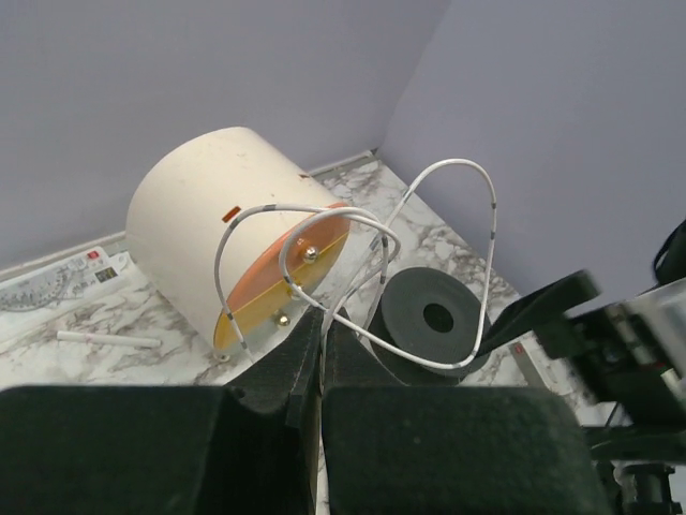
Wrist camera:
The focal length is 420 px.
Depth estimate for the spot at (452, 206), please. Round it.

about 96 cm

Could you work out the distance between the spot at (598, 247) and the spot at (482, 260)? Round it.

about 22 cm

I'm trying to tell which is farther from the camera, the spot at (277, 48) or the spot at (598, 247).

the spot at (598, 247)

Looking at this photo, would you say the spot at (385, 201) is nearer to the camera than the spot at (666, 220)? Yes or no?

no

